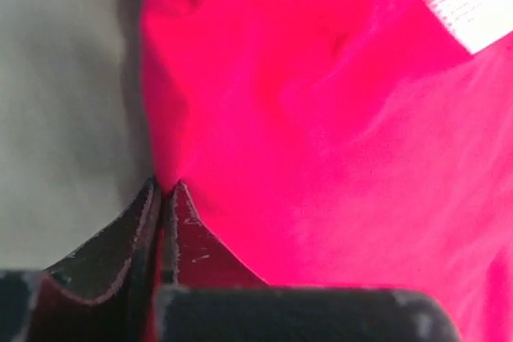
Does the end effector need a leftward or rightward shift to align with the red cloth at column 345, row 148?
right
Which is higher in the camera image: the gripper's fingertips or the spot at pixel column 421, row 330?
the gripper's fingertips
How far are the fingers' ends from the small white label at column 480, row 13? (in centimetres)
15.6
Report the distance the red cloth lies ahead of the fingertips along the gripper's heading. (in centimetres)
4.3
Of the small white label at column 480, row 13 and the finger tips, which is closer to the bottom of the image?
the finger tips
